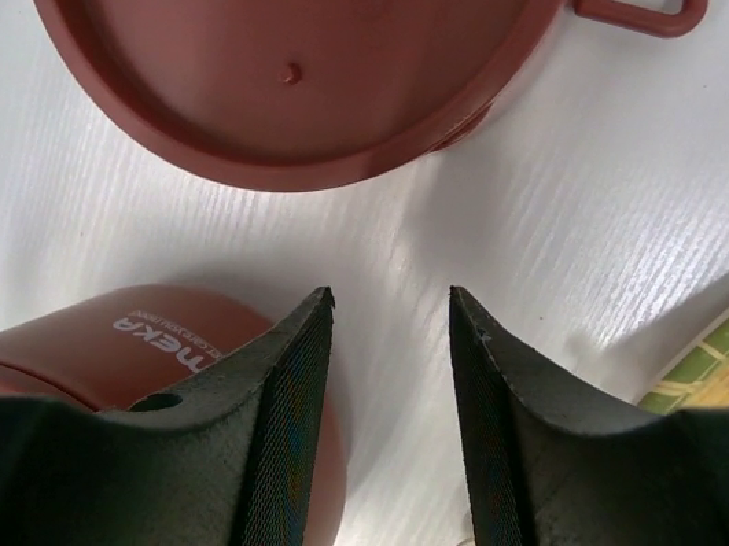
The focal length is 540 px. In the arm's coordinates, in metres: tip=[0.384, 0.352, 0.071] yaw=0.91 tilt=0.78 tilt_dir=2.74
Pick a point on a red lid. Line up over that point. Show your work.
Red lid: pixel (288, 39)
Spot straight below the gripper: (423, 258)
Error right in the image ≈ -0.023 m
Error up in the image ≈ 0.067 m
Image right, in the arm's axes = (cos(yaw), sin(yaw)) = (cos(0.91), sin(0.91)) = (0.614, 0.790)
Image up, in the arm's axes = (-sin(yaw), cos(yaw)) = (-0.790, 0.614)
Move = error right · image right + error up · image up = -0.023 · (0.614, 0.790) + 0.067 · (-0.790, 0.614) = (-0.067, 0.023) m
Goal = tip + move = (0.384, 0.352) + (-0.067, 0.023) = (0.317, 0.375) m
Distance to move = √((-0.067)² + 0.023²) = 0.071 m
Lined up to begin with (within 0.02 m)? 0.071 ≥ 0.02, so no
